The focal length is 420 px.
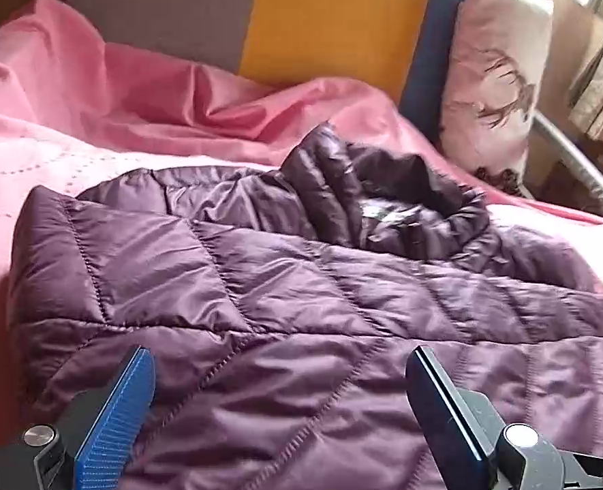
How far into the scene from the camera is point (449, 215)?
0.305 metres

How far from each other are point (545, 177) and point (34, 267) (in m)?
2.044

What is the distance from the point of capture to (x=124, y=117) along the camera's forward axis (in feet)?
2.181

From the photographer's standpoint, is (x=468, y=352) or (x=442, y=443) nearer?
(x=442, y=443)

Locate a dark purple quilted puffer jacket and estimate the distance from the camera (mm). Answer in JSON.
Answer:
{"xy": [282, 323], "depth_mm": 161}

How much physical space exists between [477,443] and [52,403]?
0.405 ft

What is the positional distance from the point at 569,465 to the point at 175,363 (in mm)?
122

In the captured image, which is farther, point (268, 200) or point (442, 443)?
point (268, 200)

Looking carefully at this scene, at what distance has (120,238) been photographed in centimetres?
16.4

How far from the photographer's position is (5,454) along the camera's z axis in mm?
57

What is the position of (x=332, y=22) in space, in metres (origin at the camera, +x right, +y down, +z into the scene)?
(0.066, -0.444, 0.760)

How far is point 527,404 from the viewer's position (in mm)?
157

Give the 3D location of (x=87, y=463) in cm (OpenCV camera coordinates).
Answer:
(-4.0, 4.1, 6.4)

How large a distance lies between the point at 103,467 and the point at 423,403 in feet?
0.251

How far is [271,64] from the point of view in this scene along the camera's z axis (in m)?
0.772

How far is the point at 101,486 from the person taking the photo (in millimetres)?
69

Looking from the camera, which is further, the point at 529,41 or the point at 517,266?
the point at 529,41

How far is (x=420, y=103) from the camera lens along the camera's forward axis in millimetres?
898
